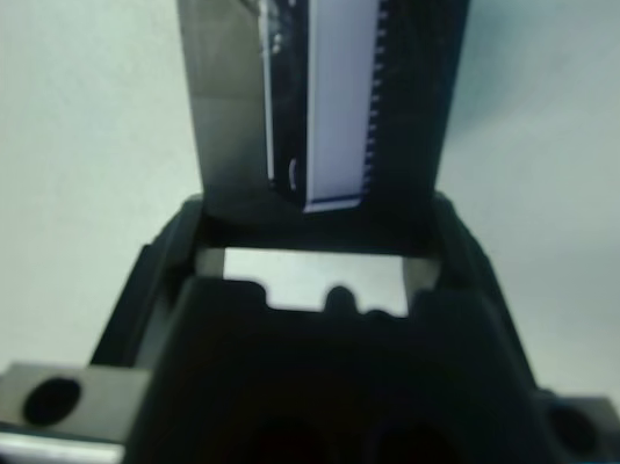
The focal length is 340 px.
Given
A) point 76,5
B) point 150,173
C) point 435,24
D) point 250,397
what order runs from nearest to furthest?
1. point 250,397
2. point 435,24
3. point 76,5
4. point 150,173

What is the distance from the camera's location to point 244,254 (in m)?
0.157

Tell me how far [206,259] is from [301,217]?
2.7 cm

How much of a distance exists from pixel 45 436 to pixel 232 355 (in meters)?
0.028

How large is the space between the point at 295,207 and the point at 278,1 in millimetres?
46

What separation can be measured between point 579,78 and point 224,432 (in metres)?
0.142

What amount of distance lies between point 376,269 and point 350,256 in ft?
0.046

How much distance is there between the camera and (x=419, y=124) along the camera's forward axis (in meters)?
0.079

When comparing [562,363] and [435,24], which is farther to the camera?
[562,363]

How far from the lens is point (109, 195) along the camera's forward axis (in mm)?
144

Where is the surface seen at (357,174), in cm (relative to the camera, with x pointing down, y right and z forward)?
(-1.4, 1.2, 8.5)

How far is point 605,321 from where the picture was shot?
16.5cm

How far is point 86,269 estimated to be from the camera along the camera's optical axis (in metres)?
0.166

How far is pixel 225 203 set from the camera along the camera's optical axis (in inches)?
3.63

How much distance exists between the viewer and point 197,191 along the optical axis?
0.140 metres

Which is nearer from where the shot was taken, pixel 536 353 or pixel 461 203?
pixel 461 203

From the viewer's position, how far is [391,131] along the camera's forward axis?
8.0cm

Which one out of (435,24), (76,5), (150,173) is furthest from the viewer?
(150,173)

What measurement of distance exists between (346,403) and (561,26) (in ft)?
0.418

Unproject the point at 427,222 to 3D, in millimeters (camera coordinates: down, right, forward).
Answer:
(-3, 32, 92)

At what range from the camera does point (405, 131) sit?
0.080 m

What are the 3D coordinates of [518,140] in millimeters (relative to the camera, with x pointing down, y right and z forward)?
(-33, 75, 122)

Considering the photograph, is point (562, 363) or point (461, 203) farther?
point (562, 363)
